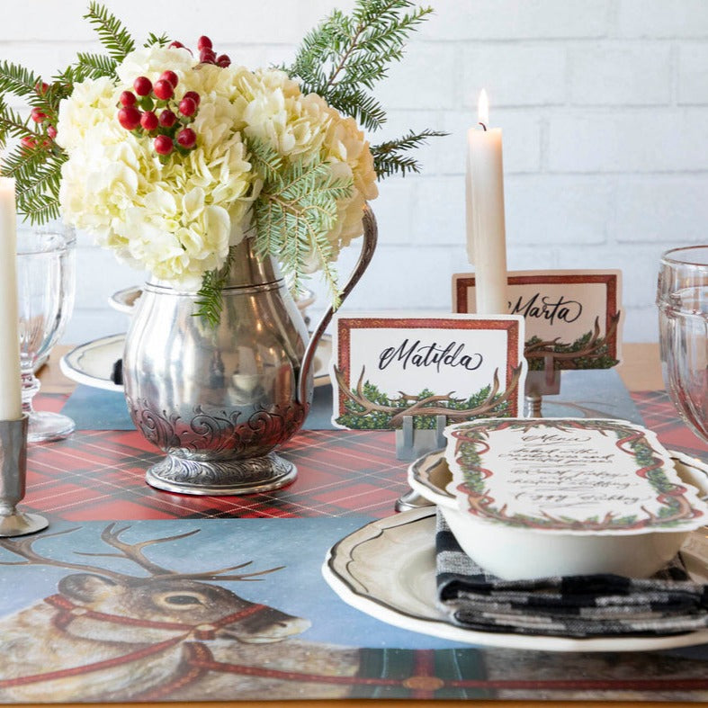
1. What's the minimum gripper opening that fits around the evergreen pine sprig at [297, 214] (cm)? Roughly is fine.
6 centimetres
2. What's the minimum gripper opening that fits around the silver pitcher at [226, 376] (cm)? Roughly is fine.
13 centimetres
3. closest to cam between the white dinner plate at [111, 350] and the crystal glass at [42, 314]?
The crystal glass
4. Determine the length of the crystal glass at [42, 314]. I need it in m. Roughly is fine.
0.16 metres
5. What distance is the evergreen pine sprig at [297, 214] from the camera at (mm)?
1053 millimetres
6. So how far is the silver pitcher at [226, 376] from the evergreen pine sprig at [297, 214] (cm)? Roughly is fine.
12 centimetres
